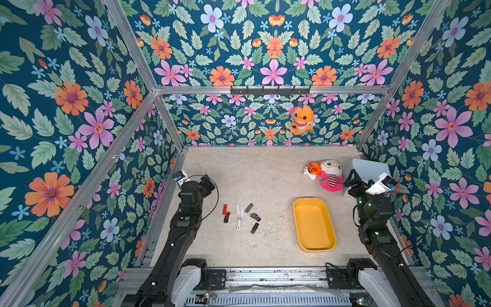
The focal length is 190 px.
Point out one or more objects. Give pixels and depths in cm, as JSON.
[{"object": "orange dinosaur plush toy", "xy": [303, 117], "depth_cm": 98.3}, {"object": "orange tiger plush toy", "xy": [312, 170], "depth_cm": 102.7}]
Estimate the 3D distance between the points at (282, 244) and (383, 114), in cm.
88.1
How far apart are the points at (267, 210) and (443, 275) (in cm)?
72.3
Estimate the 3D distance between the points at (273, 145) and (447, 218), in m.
0.890
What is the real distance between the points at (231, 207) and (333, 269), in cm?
52.8
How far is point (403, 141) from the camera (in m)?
0.897
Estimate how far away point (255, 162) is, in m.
1.152
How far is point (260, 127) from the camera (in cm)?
115.8
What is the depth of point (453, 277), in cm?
66.9
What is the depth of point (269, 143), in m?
1.261
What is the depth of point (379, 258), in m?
0.541
